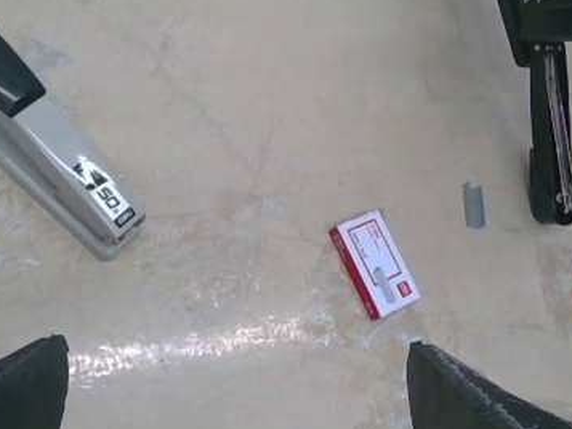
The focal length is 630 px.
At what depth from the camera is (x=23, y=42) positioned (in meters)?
0.381

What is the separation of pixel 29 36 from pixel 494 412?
373mm

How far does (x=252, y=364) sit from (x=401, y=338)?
112 millimetres

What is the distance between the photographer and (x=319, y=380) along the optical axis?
0.387m

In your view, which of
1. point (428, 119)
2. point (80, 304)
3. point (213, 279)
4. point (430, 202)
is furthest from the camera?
point (428, 119)

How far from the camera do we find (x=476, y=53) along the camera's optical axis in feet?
1.866

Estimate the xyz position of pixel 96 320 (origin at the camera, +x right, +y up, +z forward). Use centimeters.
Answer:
(-10.5, -5.9, 34.1)

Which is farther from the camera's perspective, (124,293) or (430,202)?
(430,202)

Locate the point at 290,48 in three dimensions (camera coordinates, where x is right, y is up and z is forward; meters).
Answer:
(0.003, 0.123, 0.474)

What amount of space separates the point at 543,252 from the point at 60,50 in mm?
397

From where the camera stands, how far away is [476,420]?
0.330 ft

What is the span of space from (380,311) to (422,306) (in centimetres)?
4.5

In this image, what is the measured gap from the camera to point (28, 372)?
4.70 inches

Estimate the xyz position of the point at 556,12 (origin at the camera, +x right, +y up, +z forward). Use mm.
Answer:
(197, 147, 465)

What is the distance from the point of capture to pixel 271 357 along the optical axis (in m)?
0.378

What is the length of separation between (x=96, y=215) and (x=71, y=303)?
0.053m

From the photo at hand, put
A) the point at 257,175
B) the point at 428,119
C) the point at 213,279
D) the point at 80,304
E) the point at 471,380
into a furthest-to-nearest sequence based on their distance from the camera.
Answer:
the point at 428,119 > the point at 257,175 > the point at 213,279 > the point at 80,304 > the point at 471,380

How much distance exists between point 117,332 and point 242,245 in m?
0.097

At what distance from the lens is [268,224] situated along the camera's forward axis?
411 mm

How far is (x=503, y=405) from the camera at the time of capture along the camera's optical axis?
0.101 m

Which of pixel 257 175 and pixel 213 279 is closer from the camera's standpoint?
pixel 213 279

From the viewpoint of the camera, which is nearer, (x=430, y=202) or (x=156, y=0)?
(x=156, y=0)

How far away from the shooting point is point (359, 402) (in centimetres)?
39.4
